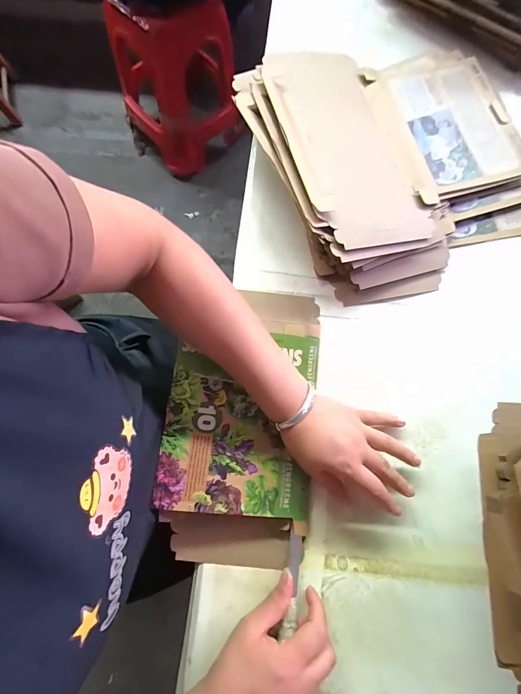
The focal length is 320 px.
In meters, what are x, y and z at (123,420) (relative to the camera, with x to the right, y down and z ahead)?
(-0.106, 0.056, 0.249)

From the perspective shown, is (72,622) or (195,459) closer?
(72,622)

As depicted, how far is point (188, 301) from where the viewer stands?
0.301 metres

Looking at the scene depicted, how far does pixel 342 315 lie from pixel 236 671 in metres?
0.383

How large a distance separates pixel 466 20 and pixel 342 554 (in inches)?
30.23

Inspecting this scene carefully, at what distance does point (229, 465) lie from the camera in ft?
1.182

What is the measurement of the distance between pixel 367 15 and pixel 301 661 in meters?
0.897

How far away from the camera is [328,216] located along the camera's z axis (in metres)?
0.377

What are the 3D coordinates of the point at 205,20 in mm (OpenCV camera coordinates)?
(-143, -844, 837)

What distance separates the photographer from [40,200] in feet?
0.663

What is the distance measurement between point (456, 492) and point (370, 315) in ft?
0.768

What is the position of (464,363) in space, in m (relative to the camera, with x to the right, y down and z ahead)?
(0.265, 0.022, 0.421)

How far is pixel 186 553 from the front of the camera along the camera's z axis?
14.12 inches

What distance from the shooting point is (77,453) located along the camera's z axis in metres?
0.207

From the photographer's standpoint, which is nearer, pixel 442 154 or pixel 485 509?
pixel 485 509

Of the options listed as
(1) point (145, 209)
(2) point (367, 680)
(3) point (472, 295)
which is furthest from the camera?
(3) point (472, 295)

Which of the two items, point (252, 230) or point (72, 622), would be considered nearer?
point (72, 622)

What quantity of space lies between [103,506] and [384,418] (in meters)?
0.299

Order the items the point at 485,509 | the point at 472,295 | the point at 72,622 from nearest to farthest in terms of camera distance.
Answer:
the point at 72,622
the point at 485,509
the point at 472,295

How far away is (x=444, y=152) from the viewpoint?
17.42 inches

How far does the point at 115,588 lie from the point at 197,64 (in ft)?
4.590

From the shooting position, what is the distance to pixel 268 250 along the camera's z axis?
0.438 metres

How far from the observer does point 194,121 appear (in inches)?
43.03
